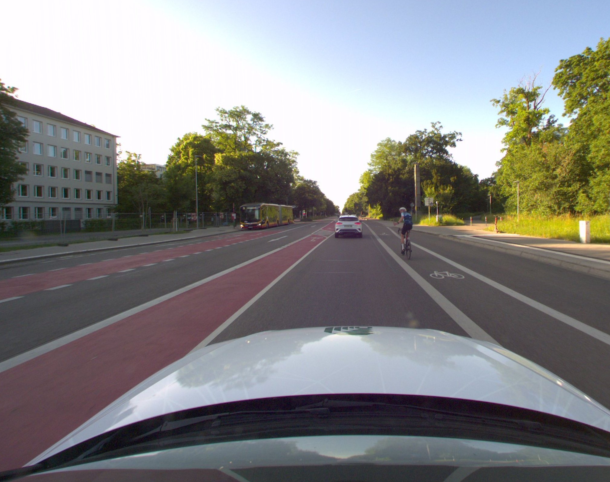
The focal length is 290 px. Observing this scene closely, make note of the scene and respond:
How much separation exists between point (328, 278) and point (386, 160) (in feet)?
233

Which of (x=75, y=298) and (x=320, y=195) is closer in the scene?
(x=75, y=298)

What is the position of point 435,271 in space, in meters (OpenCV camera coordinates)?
(3.49, 0.80, 7.49)

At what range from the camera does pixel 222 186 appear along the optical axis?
5071cm

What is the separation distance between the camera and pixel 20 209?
1882 inches

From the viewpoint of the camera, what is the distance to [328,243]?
1573 cm

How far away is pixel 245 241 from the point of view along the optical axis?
62.0 feet

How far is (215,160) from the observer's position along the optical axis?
5527cm

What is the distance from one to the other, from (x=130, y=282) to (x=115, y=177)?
63220mm

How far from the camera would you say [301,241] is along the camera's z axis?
1722cm

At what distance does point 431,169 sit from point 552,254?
2116 inches

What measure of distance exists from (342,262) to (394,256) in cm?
223

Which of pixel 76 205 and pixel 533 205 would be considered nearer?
pixel 533 205

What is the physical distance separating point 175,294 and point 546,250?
11682mm

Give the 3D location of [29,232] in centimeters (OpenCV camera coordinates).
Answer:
(-3231, -126, 3995)

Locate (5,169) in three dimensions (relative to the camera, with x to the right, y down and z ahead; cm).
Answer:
(-2886, -712, 3264)

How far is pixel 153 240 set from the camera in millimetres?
24384

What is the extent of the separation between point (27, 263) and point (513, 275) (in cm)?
1876

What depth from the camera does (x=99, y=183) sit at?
58.4m

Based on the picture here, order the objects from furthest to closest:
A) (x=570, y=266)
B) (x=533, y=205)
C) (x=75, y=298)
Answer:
(x=533, y=205) > (x=570, y=266) > (x=75, y=298)

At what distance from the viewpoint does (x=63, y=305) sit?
6001 millimetres

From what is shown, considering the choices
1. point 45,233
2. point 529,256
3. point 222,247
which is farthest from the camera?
point 45,233
